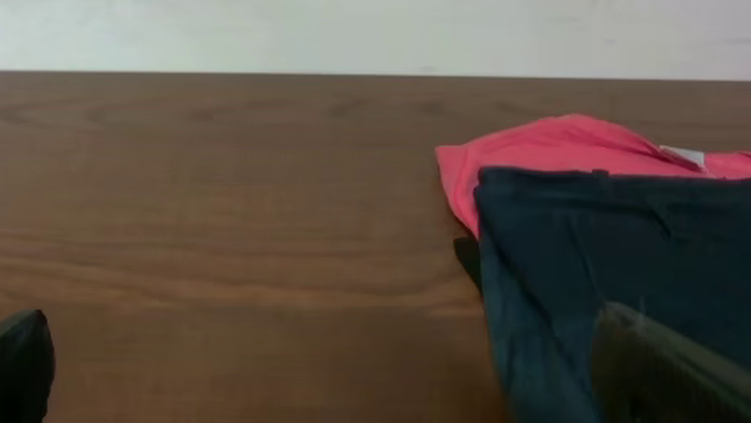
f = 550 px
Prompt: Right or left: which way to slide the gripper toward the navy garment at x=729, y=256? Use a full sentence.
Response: In this image, the navy garment at x=729, y=256 sits on the gripper's right.

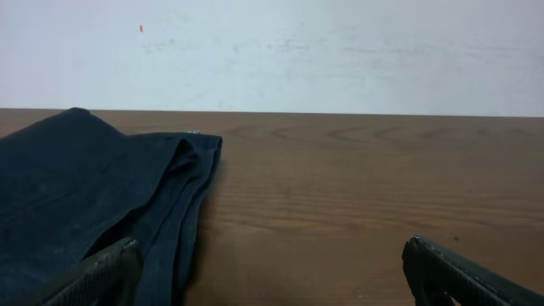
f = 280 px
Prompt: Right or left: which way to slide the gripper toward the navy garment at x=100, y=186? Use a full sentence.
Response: In this image, the navy garment at x=100, y=186 sits on the gripper's left.

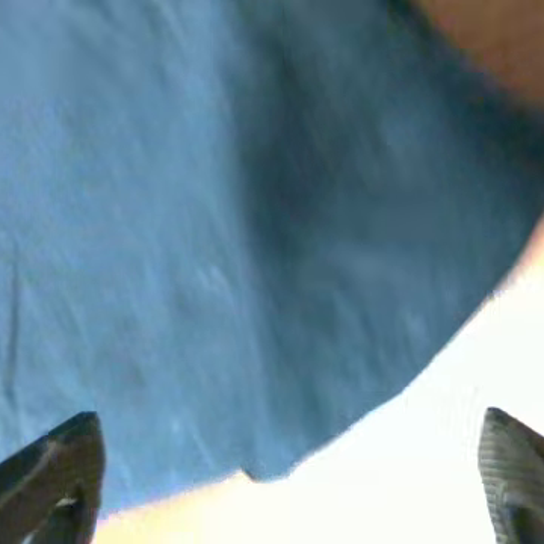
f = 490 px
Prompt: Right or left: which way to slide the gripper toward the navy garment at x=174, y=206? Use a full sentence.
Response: In this image, the navy garment at x=174, y=206 sits on the gripper's left.

